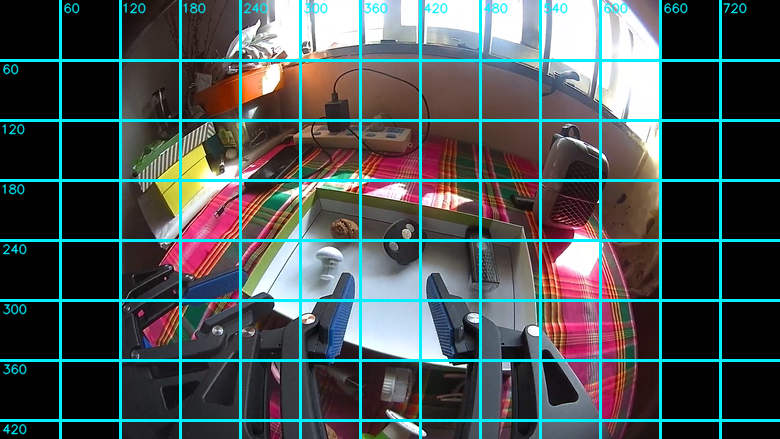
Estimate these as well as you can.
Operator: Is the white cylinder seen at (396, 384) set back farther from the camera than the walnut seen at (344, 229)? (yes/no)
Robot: no
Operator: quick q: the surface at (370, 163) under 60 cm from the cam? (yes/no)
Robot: yes
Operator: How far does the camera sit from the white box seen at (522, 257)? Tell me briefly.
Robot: 17.6 cm from the camera.
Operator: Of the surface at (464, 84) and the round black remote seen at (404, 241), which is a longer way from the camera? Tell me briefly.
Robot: The surface at (464, 84), I'd say.
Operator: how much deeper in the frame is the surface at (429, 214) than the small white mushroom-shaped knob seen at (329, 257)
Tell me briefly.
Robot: By about 3.4 cm.
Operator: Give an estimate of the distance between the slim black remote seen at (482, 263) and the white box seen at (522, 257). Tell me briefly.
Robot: Looks like 4.9 cm.
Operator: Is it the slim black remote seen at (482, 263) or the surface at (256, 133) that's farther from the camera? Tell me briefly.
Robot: Farther: the surface at (256, 133)
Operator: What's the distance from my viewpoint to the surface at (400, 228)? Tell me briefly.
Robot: 20.1 cm.
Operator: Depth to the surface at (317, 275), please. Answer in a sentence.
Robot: The surface at (317, 275) sits about 19.1 cm away.
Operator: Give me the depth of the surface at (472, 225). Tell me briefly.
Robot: 20.6 cm.
